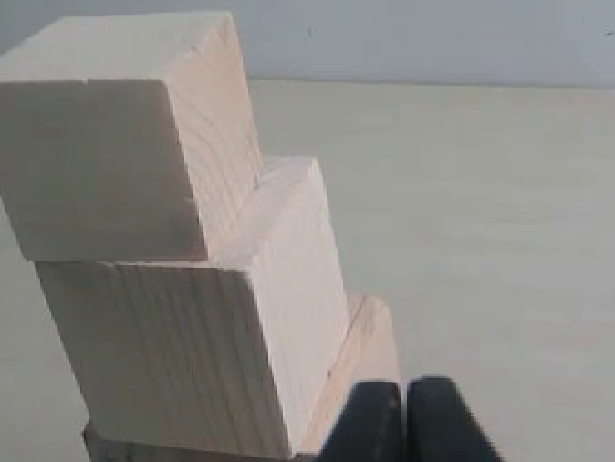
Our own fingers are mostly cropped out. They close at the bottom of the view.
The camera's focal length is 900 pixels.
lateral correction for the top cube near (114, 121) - left
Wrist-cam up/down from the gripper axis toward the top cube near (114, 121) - up
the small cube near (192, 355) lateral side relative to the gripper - left
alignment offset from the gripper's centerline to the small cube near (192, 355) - 41 mm to the left; 22 mm down
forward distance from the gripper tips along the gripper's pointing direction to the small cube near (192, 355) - 62 mm
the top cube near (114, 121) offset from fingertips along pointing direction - 57 mm
